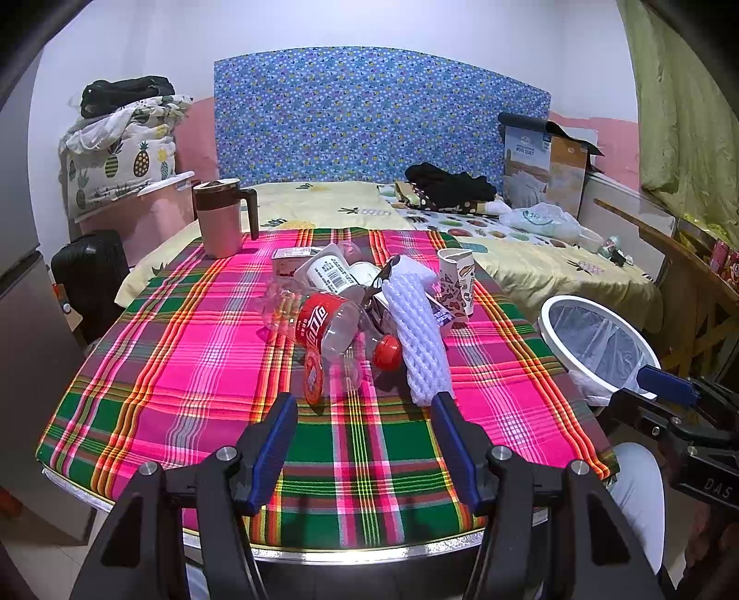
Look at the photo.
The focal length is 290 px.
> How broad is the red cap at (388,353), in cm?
My estimate is 2.4 centimetres.
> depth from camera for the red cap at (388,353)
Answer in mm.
Somewhere near 229 millimetres.
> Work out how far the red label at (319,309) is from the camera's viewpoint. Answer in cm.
24.3 centimetres, roughly.
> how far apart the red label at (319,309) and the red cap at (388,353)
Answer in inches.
Approximately 2.8 inches.
